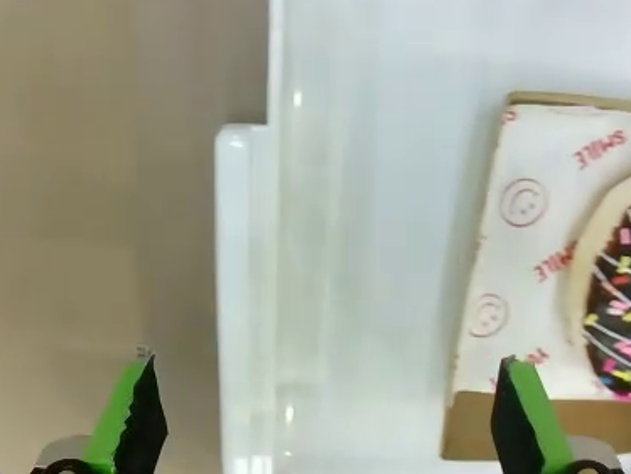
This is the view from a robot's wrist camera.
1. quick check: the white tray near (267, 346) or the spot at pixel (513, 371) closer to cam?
The spot at pixel (513, 371).
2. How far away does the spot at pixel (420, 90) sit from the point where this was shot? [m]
0.194 m.
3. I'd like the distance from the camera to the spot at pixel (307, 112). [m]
0.196 m.
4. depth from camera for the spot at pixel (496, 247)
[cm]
21.4 cm.
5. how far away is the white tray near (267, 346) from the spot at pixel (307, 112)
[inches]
3.1 in.
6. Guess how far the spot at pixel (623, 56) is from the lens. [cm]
19.0 cm.
